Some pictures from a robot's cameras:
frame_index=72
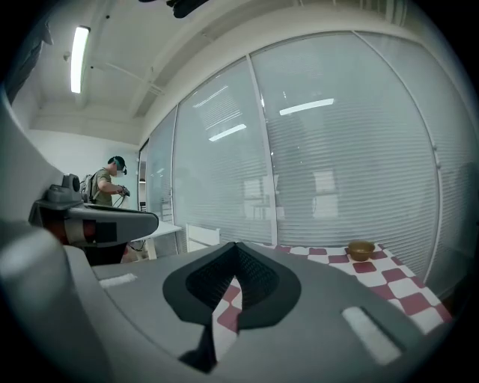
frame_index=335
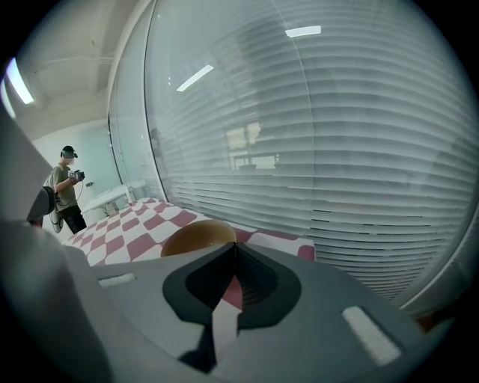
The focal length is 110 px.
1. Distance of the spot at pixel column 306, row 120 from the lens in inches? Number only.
5.2
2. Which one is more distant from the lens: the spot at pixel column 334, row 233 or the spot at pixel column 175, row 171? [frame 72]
spot at pixel column 175, row 171
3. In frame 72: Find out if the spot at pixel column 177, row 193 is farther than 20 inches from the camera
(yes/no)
Yes.
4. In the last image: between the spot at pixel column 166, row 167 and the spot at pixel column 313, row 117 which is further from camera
spot at pixel column 166, row 167
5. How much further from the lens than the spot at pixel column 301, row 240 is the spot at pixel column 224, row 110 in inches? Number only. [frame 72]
10.6
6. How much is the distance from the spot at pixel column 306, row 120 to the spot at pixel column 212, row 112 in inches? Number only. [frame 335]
7.0
